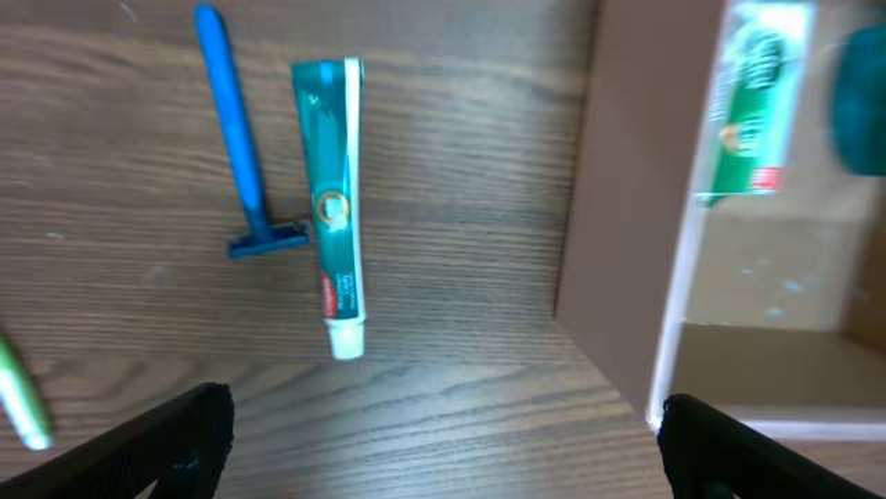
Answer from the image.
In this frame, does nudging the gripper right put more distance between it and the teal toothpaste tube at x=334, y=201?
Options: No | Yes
Yes
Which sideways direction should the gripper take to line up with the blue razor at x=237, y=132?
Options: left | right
left
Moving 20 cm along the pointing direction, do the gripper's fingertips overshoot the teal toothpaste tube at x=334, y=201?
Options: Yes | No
Yes
